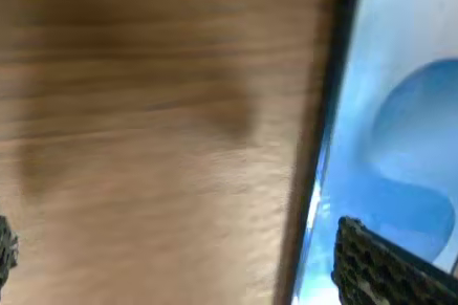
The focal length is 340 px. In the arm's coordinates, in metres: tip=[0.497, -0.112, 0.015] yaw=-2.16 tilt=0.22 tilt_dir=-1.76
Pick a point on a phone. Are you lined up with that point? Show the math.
Phone: at (420, 123)
Spot straight below the gripper: (165, 195)
Offset right in the picture ≈ 0.085 m
Offset up in the picture ≈ 0.024 m
Picture right, in the arm's axes = (cos(yaw), sin(yaw)) = (cos(-2.16), sin(-2.16)) = (-0.556, -0.831)
Picture up, in the arm's axes = (-sin(yaw), cos(yaw)) = (0.831, -0.556)
Move = offset right × picture right + offset up × picture up = 0.085 × (-0.556, -0.831) + 0.024 × (0.831, -0.556) = (-0.027, -0.084) m
New position = tip + move = (0.497, -0.112) + (-0.027, -0.084) = (0.470, -0.196) m
Length of the move = √((-0.027)² + (-0.084)²) = 0.088 m
Lined up (within 0.02 m)? 0.088 ≥ 0.02, so no
